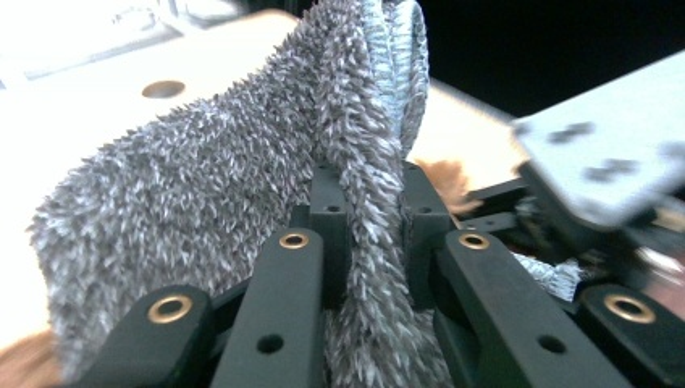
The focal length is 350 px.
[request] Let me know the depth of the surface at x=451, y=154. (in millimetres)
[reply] 354 mm.
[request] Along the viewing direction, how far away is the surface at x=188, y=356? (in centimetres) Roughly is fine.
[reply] 5 cm.
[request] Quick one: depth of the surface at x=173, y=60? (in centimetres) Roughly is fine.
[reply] 42 cm.
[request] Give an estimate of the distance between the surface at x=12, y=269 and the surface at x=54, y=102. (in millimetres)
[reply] 191 mm.
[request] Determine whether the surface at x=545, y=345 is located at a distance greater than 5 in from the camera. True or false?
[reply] False.
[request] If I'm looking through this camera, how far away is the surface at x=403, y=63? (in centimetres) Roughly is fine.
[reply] 12 cm.
